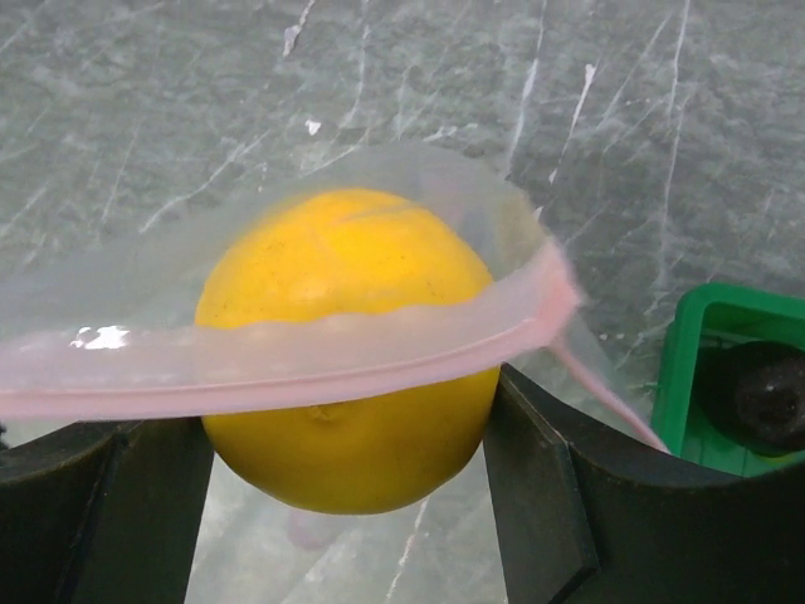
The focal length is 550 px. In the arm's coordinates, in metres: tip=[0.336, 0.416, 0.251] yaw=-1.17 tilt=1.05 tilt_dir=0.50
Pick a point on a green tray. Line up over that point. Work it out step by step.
Green tray: at (731, 315)
Going straight down, the gripper lands at: (354, 368)
Error right in the image ≈ 0.181 m
Error up in the image ≈ 0.037 m
Image right, in the arm's axes = (cos(yaw), sin(yaw)) = (cos(-1.17), sin(-1.17)) = (0.390, -0.921)
Image up, in the arm's axes = (-sin(yaw), cos(yaw)) = (0.921, 0.390)
Move = error right × image right + error up × image up = 0.181 × (0.390, -0.921) + 0.037 × (0.921, 0.390) = (0.105, -0.152) m
Target = tip + move = (0.336, 0.416) + (0.105, -0.152) = (0.441, 0.264) m
Distance to move = √(0.105² + (-0.152)²) = 0.185 m
Lined up before the move (within 0.02 m)? 0.185 ≥ 0.02, so no
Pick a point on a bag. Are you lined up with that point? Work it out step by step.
Bag: at (67, 317)
Going straight down, the gripper lands at: (354, 368)
Error right in the image ≈ -0.278 m
Error up in the image ≈ 0.049 m
Image right, in the arm's axes = (cos(yaw), sin(yaw)) = (cos(-1.17), sin(-1.17)) = (0.390, -0.921)
Image up, in the arm's axes = (-sin(yaw), cos(yaw)) = (0.921, 0.390)
Move = error right × image right + error up × image up = -0.278 × (0.390, -0.921) + 0.049 × (0.921, 0.390) = (-0.063, 0.275) m
Target = tip + move = (0.336, 0.416) + (-0.063, 0.275) = (0.273, 0.691) m
Distance to move = √((-0.063)² + 0.275²) = 0.282 m
Lined up (within 0.02 m)? 0.282 ≥ 0.02, so no
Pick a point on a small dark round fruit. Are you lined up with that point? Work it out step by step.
Small dark round fruit: at (764, 390)
Going straight down, the gripper lands at: (354, 368)
Error right in the image ≈ 0.187 m
Error up in the image ≈ -0.007 m
Image right, in the arm's axes = (cos(yaw), sin(yaw)) = (cos(-1.17), sin(-1.17)) = (0.390, -0.921)
Image up, in the arm's axes = (-sin(yaw), cos(yaw)) = (0.921, 0.390)
Move = error right × image right + error up × image up = 0.187 × (0.390, -0.921) + (-0.007) × (0.921, 0.390) = (0.066, -0.175) m
Target = tip + move = (0.336, 0.416) + (0.066, -0.175) = (0.402, 0.241) m
Distance to move = √(0.066² + (-0.175)²) = 0.187 m
Lined up (within 0.02 m)? 0.187 ≥ 0.02, so no
